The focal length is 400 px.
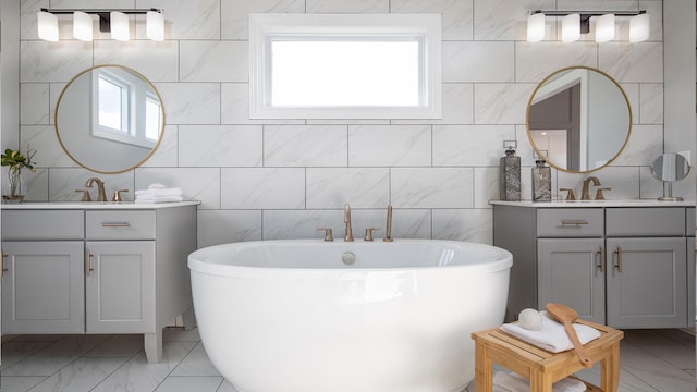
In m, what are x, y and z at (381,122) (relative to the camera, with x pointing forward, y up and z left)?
(2.69, 0.49, -0.22)

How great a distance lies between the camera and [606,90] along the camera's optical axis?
8.96 ft

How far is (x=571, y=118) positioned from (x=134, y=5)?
3.00m

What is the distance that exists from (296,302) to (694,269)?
7.14 ft

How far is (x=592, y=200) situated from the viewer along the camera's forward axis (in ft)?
8.37

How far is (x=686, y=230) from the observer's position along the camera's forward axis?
2.21 meters

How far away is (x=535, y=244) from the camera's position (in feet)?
7.23

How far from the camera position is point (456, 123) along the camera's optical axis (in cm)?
270

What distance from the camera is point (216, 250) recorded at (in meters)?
2.06

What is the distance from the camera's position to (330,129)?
2682 mm

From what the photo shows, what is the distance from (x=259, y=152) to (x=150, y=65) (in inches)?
36.2

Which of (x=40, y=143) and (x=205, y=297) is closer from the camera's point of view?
(x=205, y=297)

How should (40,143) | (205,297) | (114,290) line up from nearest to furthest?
(205,297), (114,290), (40,143)

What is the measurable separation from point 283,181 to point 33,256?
140 centimetres

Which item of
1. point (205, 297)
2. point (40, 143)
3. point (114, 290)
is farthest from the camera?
point (40, 143)

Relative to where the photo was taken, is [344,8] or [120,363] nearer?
[120,363]

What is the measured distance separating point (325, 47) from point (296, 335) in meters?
1.99

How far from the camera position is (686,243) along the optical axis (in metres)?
2.21

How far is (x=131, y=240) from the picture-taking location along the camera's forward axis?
7.00ft

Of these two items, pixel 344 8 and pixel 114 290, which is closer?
pixel 114 290

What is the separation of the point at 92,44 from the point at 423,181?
2369 mm

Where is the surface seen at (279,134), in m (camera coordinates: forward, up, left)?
(2.68, 0.41, 0.46)

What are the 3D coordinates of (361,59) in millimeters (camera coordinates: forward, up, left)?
(2801, 946, -87)
